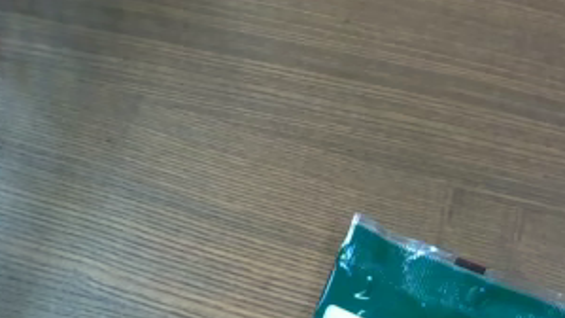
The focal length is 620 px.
[request] Less than 26 inches between the lens and the point at <121, 197>? Reply YES or NO.
[reply] YES
[request] How much is the distance from the point at <121, 197> to the point at <539, 69>? Roughly is fine. Reply in plain English.
[reply] They're about 9 inches apart.
[request] Which one is farther, camera-wise: the point at <522, 89> or the point at <14, 303>? Reply in plain English.
[reply] That would be the point at <522, 89>.
[request] Range to the point at <539, 69>? Roughly is fine. Reply in plain English.
[reply] The camera is 13 inches from the point at <539, 69>.
